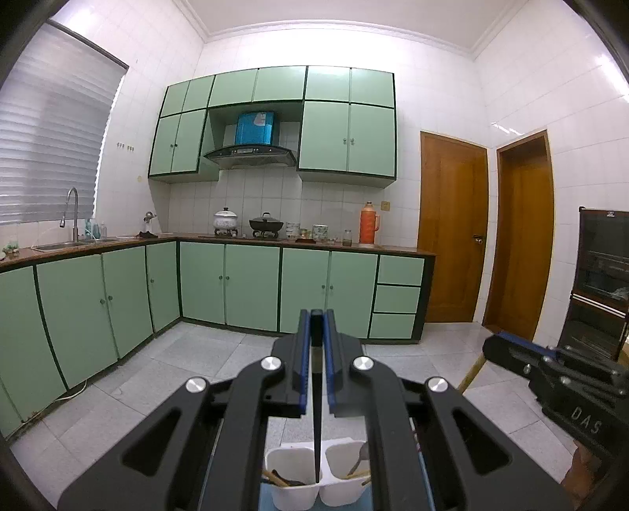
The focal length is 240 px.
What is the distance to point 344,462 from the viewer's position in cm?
25.3

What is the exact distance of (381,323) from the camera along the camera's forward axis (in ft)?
5.967

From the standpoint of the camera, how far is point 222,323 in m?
1.917

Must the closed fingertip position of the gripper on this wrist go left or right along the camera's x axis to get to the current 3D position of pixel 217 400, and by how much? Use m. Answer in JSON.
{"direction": "left", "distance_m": 0.032}

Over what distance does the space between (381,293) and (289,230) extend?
0.870 m

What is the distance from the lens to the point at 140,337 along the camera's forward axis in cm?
132.7

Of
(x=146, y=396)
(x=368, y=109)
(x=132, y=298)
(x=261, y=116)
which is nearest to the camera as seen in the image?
(x=146, y=396)

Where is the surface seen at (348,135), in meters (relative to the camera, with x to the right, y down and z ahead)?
(0.253, -0.968, 1.733)

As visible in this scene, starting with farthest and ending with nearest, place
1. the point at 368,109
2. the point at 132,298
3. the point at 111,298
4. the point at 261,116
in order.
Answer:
the point at 261,116 > the point at 368,109 > the point at 132,298 > the point at 111,298

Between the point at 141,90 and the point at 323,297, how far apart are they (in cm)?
258.7

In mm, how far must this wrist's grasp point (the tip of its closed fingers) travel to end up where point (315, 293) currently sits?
1708

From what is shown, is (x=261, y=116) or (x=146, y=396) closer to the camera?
(x=146, y=396)

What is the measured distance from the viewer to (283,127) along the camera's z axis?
7.214 feet

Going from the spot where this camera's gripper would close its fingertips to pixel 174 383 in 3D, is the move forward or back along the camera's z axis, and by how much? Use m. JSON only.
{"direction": "forward", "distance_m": 0.958}

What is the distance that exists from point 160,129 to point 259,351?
7.552 ft

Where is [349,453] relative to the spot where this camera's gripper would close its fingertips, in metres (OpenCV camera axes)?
(0.048, 0.247, 0.130)

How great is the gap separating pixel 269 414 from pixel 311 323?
0.053 m

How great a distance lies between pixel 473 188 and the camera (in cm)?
213.2

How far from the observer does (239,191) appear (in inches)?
90.27

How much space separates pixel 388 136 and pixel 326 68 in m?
0.845

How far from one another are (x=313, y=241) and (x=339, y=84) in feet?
4.513

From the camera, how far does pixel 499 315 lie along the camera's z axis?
6.670 ft

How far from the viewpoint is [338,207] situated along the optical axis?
2257 mm

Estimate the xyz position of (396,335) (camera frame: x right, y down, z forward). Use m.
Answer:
(0.651, 0.632, 1.826)

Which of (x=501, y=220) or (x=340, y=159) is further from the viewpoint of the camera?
(x=501, y=220)

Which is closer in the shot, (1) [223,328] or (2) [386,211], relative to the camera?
(1) [223,328]

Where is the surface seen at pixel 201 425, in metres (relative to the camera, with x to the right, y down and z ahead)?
(-0.035, 0.051, 0.053)
